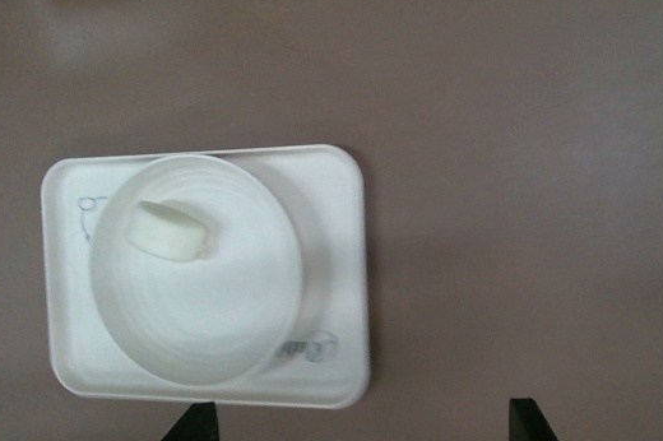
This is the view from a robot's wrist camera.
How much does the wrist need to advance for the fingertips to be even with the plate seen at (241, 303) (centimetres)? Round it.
27 centimetres forward.

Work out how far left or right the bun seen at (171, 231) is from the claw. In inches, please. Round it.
Roughly 7 inches to the left.

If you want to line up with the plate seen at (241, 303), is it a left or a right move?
Left, I think.

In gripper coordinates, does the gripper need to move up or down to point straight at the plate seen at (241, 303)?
The gripper should go down.

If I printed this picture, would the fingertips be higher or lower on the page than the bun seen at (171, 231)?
The fingertips are lower in the picture.

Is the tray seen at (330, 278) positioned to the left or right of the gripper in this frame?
Looks like left.

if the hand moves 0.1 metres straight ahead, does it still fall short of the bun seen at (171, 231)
Yes

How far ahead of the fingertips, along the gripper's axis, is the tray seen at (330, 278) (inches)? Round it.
10 inches.

